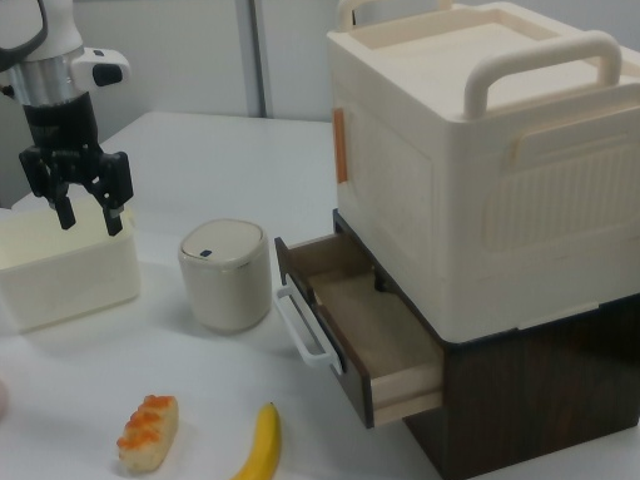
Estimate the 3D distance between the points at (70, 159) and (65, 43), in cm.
13.8
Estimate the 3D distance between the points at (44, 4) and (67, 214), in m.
0.271
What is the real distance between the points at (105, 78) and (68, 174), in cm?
12.9
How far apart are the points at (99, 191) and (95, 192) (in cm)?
0.5
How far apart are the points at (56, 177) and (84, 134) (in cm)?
7.5
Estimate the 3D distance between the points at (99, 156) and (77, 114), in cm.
5.4
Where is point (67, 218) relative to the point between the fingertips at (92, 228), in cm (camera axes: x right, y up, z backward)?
-3.3, 1.3, -0.7
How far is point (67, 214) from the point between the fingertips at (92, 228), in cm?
3.8
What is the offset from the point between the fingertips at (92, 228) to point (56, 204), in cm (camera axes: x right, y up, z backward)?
-4.1, 2.8, 1.1
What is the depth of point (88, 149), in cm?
86.5
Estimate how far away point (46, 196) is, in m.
0.940
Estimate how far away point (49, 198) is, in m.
0.933
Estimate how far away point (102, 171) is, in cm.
90.3
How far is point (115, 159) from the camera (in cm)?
86.1
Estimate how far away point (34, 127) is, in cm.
84.6
